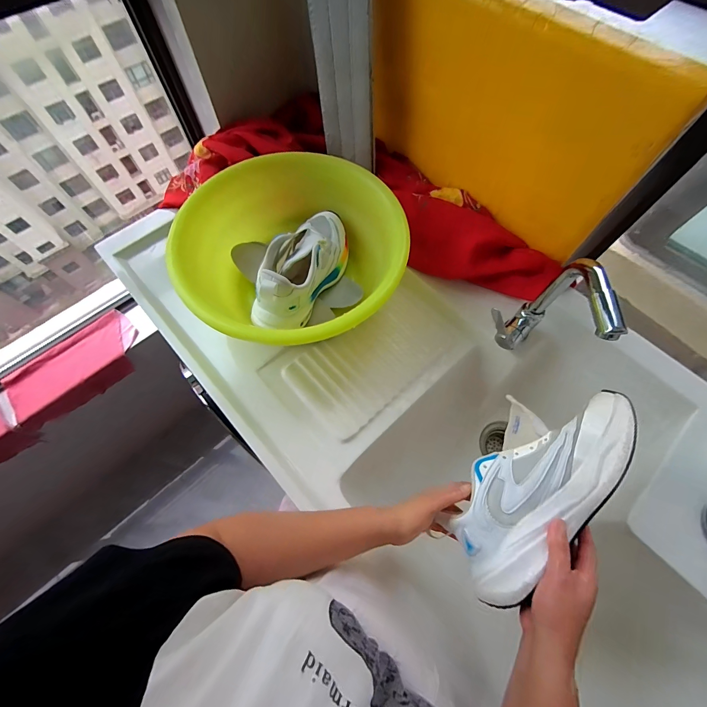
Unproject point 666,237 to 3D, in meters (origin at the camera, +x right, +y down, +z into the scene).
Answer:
(1.012, -0.377, 1.033)

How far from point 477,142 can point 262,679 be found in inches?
30.19

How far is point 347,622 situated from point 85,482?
164.2cm

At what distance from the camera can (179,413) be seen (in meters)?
1.60

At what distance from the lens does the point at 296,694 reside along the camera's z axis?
0.632ft

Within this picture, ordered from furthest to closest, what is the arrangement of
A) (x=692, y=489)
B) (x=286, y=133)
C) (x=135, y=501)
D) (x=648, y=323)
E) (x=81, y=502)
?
(x=135, y=501) > (x=81, y=502) > (x=648, y=323) > (x=286, y=133) > (x=692, y=489)

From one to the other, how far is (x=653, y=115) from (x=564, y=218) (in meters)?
0.17

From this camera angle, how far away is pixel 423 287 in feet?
2.12

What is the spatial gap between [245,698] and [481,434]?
26.75 inches

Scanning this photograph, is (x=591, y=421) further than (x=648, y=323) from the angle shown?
No

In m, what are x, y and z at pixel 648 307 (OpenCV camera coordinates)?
(1.102, -0.172, 1.192)

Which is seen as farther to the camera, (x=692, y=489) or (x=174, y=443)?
(x=174, y=443)

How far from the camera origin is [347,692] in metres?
0.22

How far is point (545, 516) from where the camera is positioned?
1.190 ft

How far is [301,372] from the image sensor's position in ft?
1.95

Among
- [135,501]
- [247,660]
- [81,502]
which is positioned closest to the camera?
[247,660]

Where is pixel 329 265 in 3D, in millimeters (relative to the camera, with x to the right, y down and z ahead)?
(-44, -163, 592)

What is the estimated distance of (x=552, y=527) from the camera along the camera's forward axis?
0.36 meters

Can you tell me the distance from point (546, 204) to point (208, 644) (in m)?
0.72

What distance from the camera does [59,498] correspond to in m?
1.32

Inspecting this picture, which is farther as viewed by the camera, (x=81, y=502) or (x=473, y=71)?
(x=81, y=502)

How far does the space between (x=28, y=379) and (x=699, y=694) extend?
1534mm

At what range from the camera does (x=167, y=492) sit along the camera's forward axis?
2.36 meters
